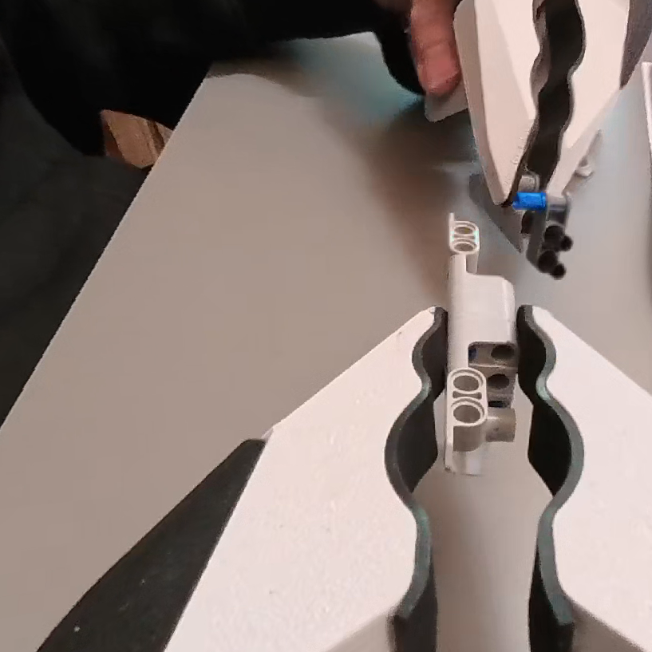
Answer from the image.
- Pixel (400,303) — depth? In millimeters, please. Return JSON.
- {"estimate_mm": 238}
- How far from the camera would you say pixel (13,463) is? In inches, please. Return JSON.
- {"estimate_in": 8.5}
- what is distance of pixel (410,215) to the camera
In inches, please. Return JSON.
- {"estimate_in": 10.6}
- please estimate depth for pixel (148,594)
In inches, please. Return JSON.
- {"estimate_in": 3.0}
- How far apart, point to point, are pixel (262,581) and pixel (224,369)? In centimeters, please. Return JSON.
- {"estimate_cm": 15.7}
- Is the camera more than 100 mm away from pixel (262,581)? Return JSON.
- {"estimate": false}
